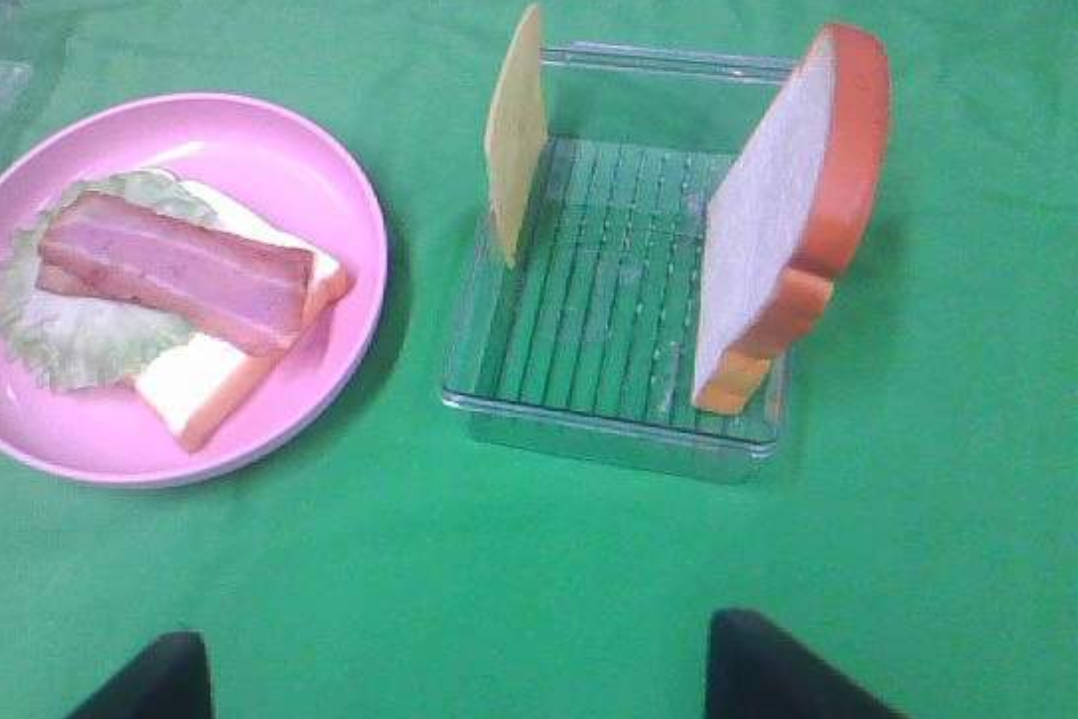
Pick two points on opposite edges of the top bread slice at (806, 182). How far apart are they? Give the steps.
Actual size ≈ 14.4 cm
Edge pixels: (693, 393), (880, 45)
Size in the image = √((880 - 693)² + (393 - 45)²) = 395 px
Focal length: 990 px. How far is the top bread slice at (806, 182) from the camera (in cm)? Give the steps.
Depth = focal length · actual size / size in the image = 990 · 14.4 / 395 = 36.1 cm
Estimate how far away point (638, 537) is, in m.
0.401
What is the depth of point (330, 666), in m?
0.390
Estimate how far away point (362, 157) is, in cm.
50.1
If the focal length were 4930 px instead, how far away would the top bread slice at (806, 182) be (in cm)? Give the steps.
Depth = focal length · actual size / size in the image = 4930 · 14.4 / 395 = 179.7 cm
